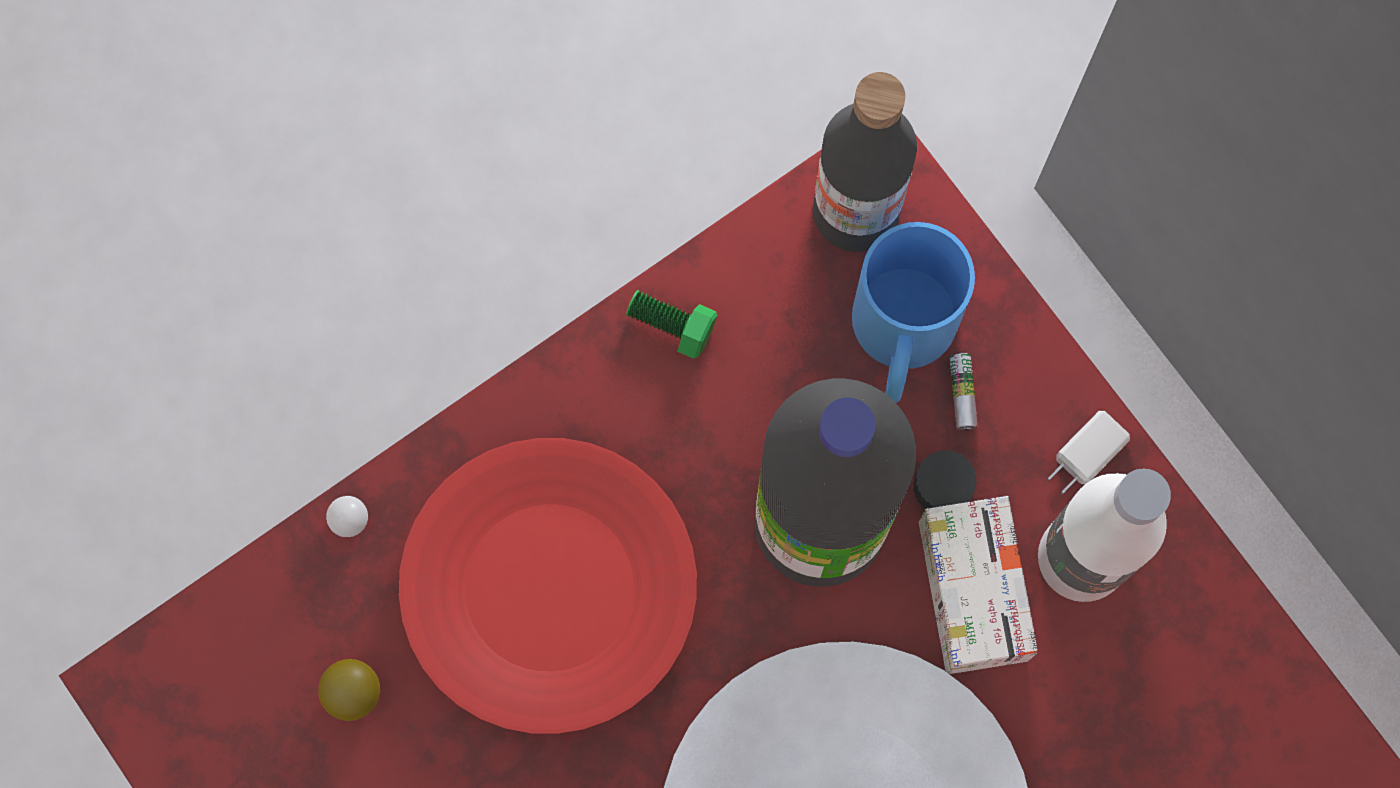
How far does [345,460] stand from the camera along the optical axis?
2.337 metres

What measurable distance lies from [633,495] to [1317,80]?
1.826ft

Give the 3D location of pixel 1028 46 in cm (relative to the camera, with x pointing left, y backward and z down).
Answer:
(-32.7, -243.0, -34.6)

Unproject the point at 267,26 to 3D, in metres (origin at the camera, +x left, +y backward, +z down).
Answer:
(0.431, -2.434, -0.366)

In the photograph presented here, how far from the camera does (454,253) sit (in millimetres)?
2382

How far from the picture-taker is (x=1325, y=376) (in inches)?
79.65

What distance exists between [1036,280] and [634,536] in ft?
2.839

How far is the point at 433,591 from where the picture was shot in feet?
5.280

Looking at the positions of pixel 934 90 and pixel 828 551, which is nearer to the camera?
pixel 828 551

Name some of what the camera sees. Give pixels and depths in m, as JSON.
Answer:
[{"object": "charger", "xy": [1092, 448], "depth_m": 1.626}, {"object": "bottle", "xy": [865, 165], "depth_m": 1.518}]

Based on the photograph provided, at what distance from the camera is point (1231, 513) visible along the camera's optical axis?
2326 millimetres

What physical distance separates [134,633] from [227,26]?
977mm

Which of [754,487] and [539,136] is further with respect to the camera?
[539,136]

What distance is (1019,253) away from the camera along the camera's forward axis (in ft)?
7.816

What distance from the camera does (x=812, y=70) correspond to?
2.424 metres

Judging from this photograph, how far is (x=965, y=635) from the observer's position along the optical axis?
5.127ft

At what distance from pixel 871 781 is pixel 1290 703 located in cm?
28.1
